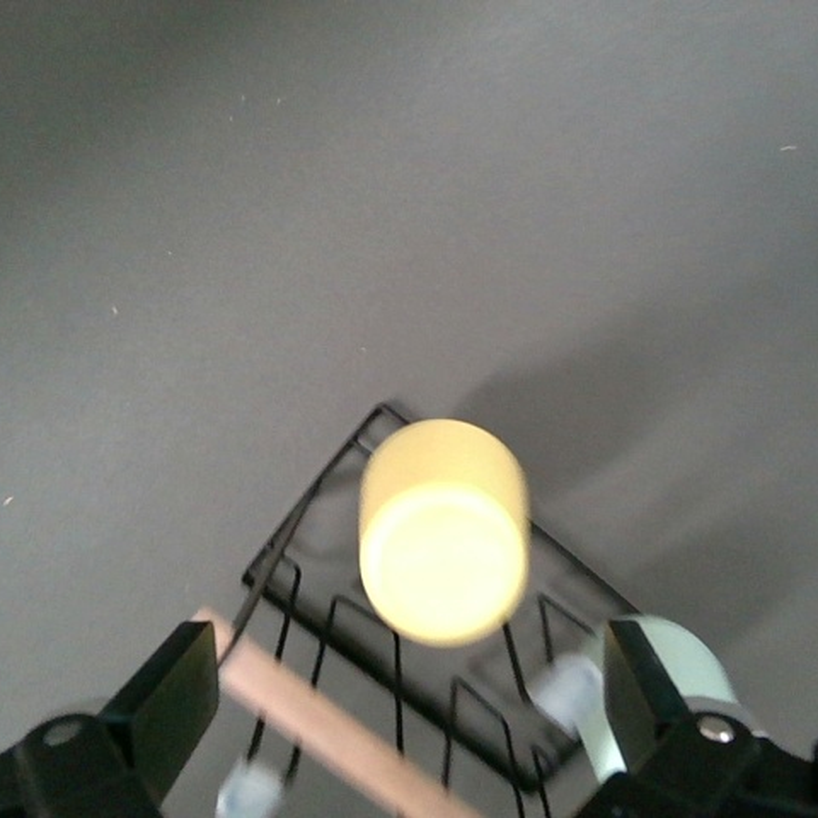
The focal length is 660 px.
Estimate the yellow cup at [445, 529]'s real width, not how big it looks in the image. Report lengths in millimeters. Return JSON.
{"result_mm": 58}

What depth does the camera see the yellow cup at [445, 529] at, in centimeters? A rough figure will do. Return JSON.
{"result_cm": 22}

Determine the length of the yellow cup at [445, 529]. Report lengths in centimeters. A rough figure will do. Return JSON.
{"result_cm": 9}

